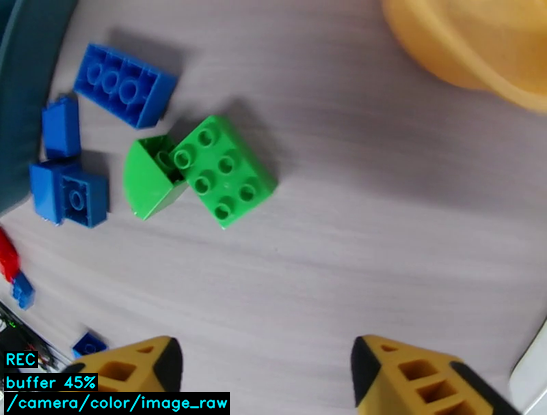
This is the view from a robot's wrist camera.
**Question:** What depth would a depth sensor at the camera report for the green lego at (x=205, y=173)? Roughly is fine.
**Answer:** About 13 centimetres.

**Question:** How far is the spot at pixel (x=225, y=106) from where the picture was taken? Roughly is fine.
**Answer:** About 14 centimetres.

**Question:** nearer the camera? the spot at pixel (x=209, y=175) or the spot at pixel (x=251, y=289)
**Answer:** The spot at pixel (x=209, y=175).

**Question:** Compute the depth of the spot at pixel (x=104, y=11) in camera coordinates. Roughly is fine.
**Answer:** About 13 centimetres.

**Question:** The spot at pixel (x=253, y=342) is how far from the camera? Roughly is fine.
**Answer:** About 19 centimetres.

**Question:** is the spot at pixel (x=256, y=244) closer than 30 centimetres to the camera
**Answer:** Yep.

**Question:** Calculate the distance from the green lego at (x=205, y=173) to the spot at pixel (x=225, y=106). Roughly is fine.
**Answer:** About 4 centimetres.

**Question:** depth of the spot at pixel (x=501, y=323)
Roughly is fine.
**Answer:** About 15 centimetres.

